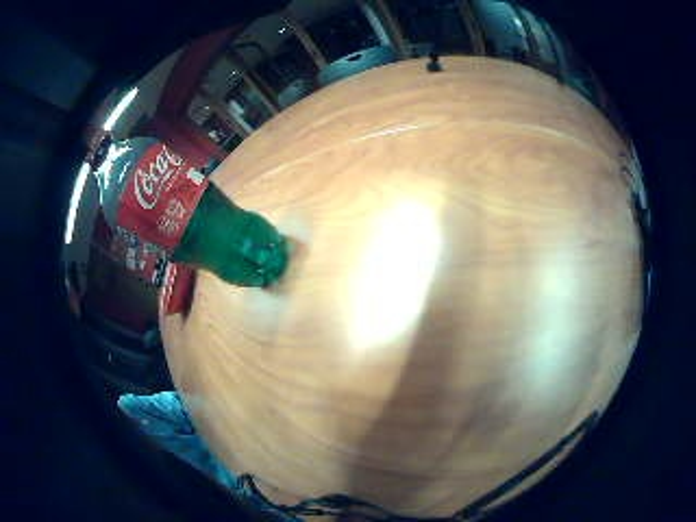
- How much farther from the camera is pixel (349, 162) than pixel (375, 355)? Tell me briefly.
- 7.3 cm behind.
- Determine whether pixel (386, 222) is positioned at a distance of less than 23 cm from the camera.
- yes
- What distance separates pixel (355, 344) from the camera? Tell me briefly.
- It's about 8.4 cm away.
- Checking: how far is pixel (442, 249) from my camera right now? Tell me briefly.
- Pixel (442, 249) sits about 8.2 cm away.
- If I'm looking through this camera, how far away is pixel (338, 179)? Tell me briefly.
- Somewhere near 14.6 cm.
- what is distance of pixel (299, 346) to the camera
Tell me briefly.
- 9.9 cm.
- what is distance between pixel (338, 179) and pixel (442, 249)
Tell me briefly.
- approx 11.1 cm
